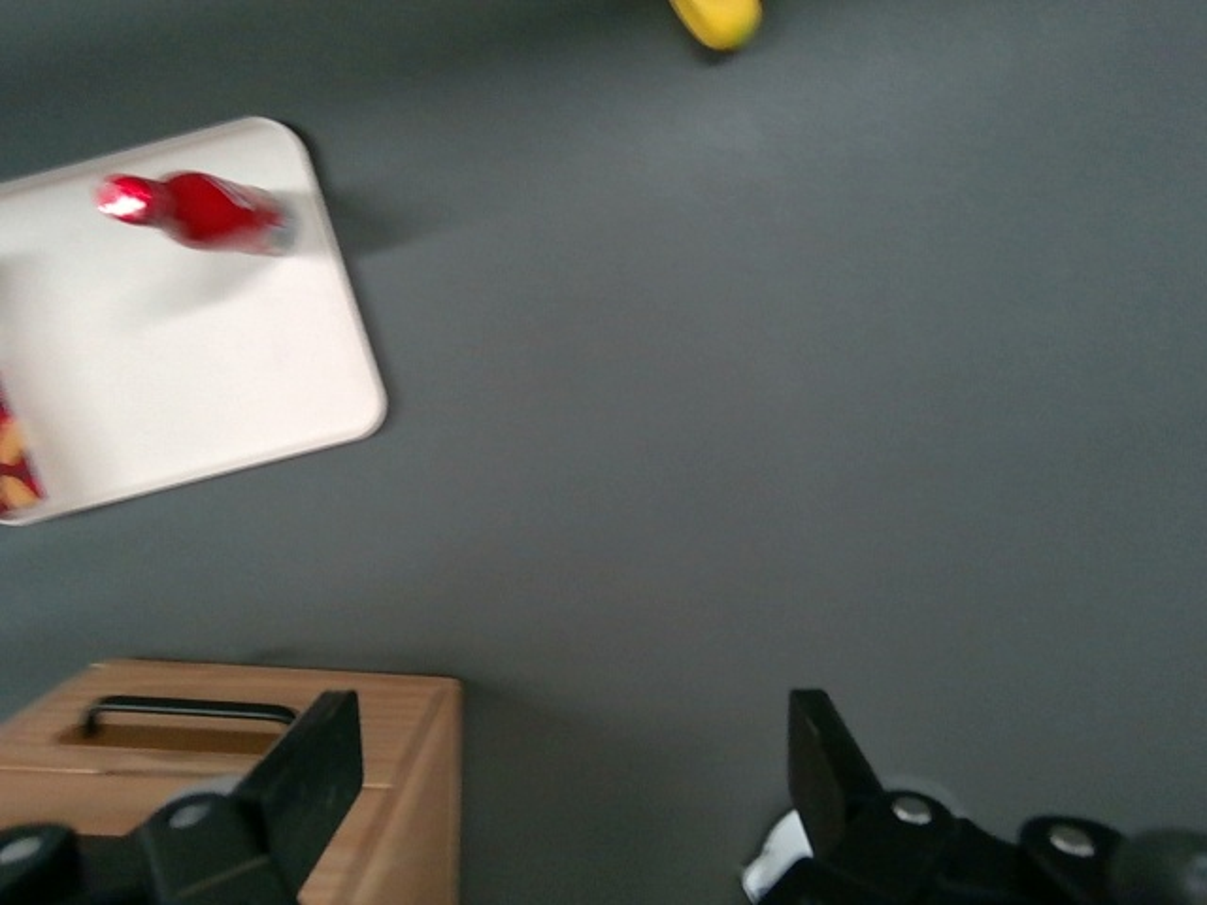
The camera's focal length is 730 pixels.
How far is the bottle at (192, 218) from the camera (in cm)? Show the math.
True size ~ 4.7 cm
Edge pixels: (185, 243), (206, 175)
Size in pixels = sqrt((206 - 185)**2 + (243 - 175)**2) = 71 px
Depth = focal length * true size / size in pixels = 730 * 4.7 / 71 = 48.3 cm
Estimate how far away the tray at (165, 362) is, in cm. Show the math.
True size ~ 26.7 cm
Edge pixels: (113, 154), (197, 477)
Size in pixels = sqrt((197 - 113)**2 + (477 - 154)**2) = 334 px
Depth = focal length * true size / size in pixels = 730 * 26.7 / 334 = 58.4 cm
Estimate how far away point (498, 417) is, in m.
0.626
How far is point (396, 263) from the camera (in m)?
0.597
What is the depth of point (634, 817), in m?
0.714
